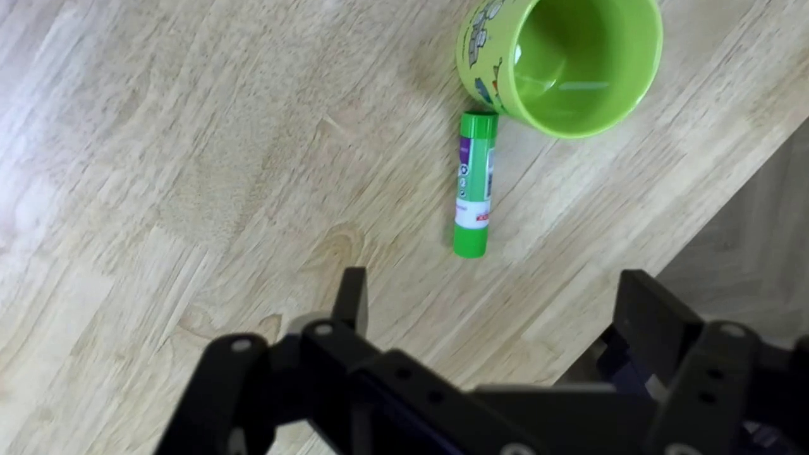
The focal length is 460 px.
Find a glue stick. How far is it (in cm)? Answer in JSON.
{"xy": [474, 184], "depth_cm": 32.9}
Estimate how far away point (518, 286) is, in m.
0.403
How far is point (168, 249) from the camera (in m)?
0.330
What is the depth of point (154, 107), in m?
0.294
